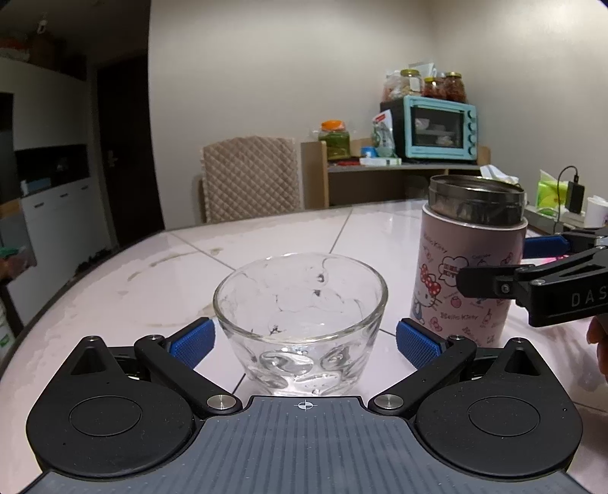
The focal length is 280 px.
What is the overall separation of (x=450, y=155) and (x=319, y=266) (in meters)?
1.325

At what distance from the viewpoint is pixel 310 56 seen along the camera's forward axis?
1182 millimetres

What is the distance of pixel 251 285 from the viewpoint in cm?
16.4

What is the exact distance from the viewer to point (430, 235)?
18.2cm

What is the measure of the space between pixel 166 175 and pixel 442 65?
164.2cm

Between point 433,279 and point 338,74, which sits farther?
point 338,74

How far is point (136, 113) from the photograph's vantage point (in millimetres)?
2272

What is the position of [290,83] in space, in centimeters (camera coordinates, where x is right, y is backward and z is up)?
(-7.0, -122.0, 80.0)

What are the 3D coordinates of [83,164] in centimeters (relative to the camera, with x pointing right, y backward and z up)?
(-229.1, -216.7, 85.6)

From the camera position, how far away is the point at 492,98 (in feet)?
3.262

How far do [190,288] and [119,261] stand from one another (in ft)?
0.709

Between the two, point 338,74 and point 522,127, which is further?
point 338,74

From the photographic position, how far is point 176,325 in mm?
257

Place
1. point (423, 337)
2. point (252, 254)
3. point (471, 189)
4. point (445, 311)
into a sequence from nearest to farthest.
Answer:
point (423, 337) → point (471, 189) → point (445, 311) → point (252, 254)

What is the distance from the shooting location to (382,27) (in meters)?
1.170

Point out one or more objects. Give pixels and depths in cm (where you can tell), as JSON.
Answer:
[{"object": "bottle", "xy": [469, 262], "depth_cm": 16.0}, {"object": "pale tiled table", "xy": [152, 274], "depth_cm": 37.7}, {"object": "clear glass", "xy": [302, 323]}]

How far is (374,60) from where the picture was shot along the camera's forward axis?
1240mm

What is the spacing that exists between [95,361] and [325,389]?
3.96 inches
